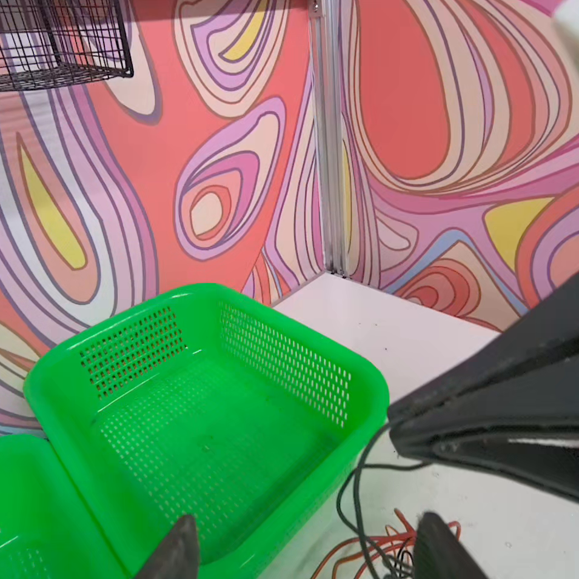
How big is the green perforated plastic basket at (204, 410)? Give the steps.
True span ≈ 27.6 cm
Opposite edges: (100, 522), (283, 315)
Span in pixels = √((283 − 100)² + (522 − 315)²) = 276 px
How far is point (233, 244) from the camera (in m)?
0.67
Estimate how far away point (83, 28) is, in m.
0.45
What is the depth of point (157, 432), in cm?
50.0
